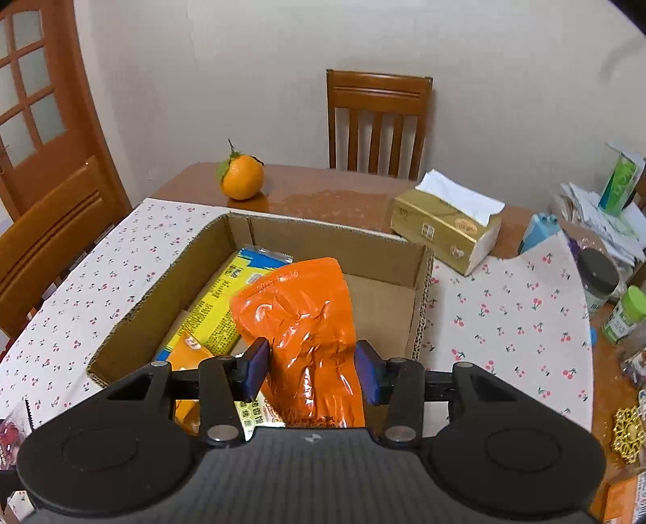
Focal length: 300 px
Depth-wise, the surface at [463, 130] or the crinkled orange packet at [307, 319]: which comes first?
Closer: the crinkled orange packet at [307, 319]
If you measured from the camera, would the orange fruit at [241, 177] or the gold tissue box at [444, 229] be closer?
The gold tissue box is the nearer one.
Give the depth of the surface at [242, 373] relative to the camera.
Roughly 100 millimeters from the viewpoint.
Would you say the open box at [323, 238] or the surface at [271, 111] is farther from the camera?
The surface at [271, 111] is further.
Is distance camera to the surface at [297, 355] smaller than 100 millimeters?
no
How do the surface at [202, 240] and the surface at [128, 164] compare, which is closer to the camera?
It's the surface at [202, 240].
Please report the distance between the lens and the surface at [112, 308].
349 millimeters, roughly.
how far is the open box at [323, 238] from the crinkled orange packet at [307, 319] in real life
They're about 199 millimeters apart.
